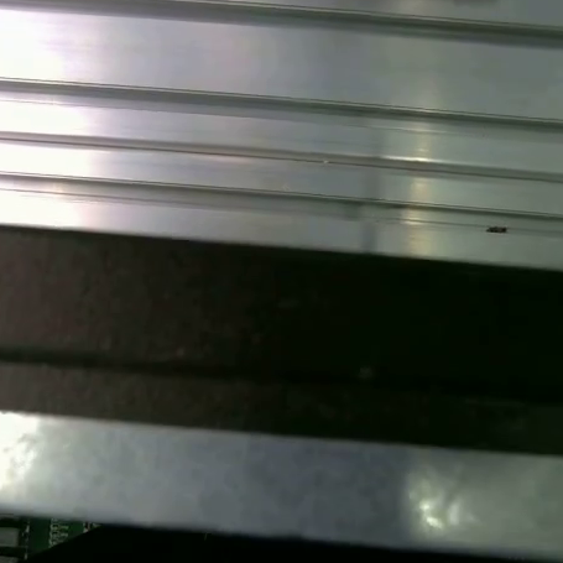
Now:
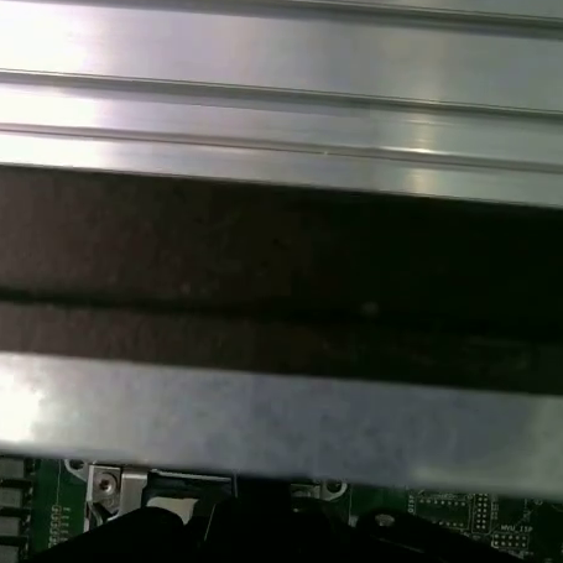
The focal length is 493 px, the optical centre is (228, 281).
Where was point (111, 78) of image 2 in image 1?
[110, 86]
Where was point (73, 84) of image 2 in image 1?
[72, 92]
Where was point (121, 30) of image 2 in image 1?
[121, 38]
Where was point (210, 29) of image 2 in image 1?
[210, 37]
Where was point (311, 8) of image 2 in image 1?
[310, 16]
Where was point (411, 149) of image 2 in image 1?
[412, 158]
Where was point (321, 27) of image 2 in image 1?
[320, 36]
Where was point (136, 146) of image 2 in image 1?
[135, 155]
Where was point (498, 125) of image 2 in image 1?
[498, 134]
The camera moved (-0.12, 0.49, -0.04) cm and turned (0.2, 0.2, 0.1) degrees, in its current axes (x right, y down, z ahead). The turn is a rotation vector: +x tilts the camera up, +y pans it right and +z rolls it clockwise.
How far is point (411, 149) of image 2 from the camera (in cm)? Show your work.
Same point in image 1: (412, 158)
Lens distortion: small
With the camera's turn undone = (412, 158) rotated by (-0.2, -0.2, -0.1) degrees = (410, 160)
Shift in y = 160 - 149 = 11 px
Pixels from centre = 160 - 281 = -121 px
Depth = (focal length · move down - pixels from centre · move ahead) / shift = (493 · 0.49 - (-121) · (-0.04)) / 11 = (241.57 - 4.84) / 11 = 236.73 / 11 = 21.5 cm
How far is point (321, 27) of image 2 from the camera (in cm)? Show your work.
Same point in image 1: (320, 36)
Lens distortion: small
With the camera's turn undone = (320, 36) rotated by (-0.2, -0.2, -0.1) degrees = (318, 38)
Shift in y = 38 - 27 = 11 px
Pixels from centre = 38 - 281 = -243 px
Depth = (focal length · move down - pixels from centre · move ahead) / shift = (493 · 0.49 - (-243) · (-0.04)) / 11 = (241.57 - 9.72) / 11 = 231.85 / 11 = 21.1 cm
